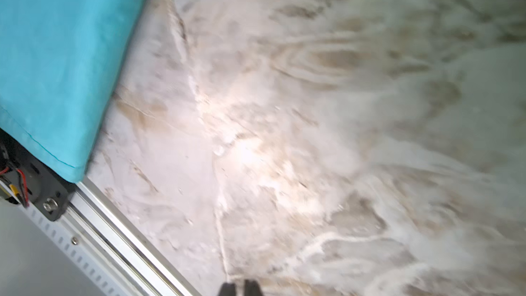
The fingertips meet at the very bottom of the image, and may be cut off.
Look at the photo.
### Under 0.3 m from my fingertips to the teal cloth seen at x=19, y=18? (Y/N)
Y

